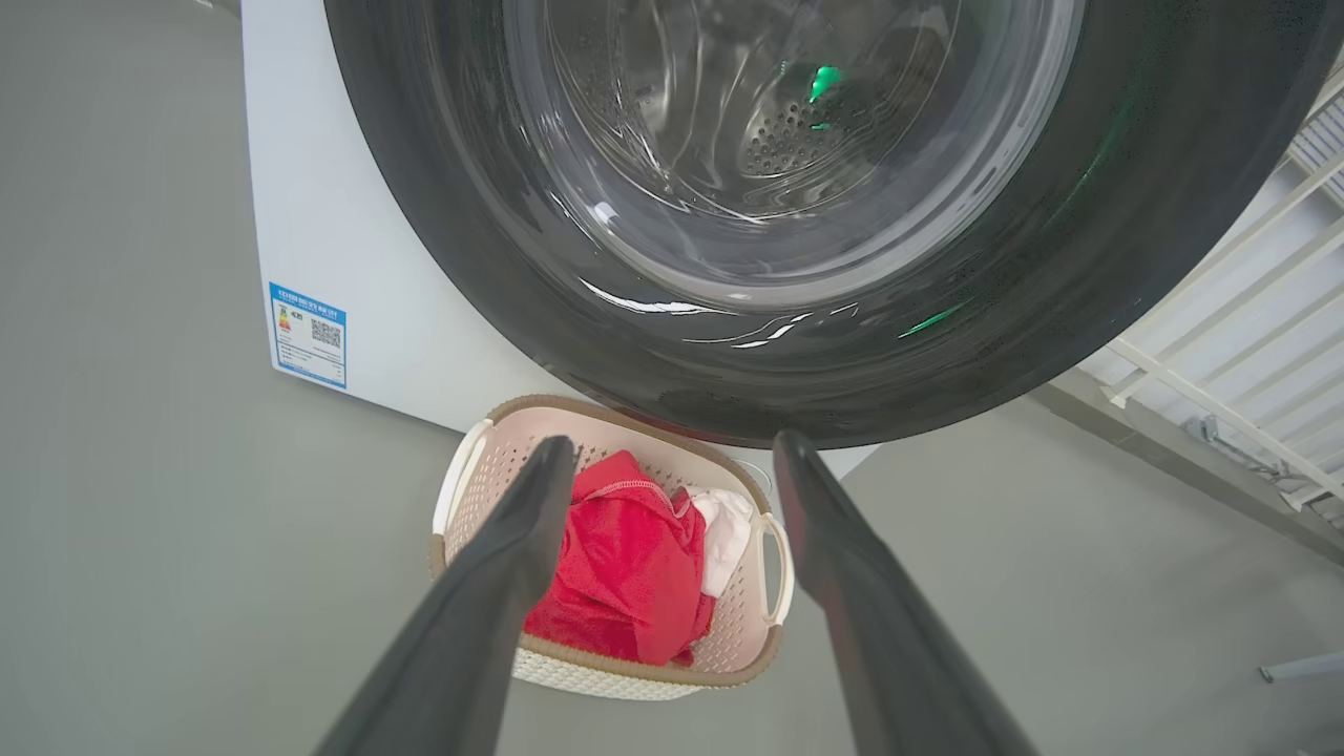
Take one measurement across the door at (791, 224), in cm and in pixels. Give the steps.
Real size ≈ 47.4 cm
Edge pixels: (412, 224), (1231, 224)
Apparent size = 1231 − 412 = 819 px
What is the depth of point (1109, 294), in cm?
28.3
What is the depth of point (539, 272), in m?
0.374
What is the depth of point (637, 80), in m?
0.356
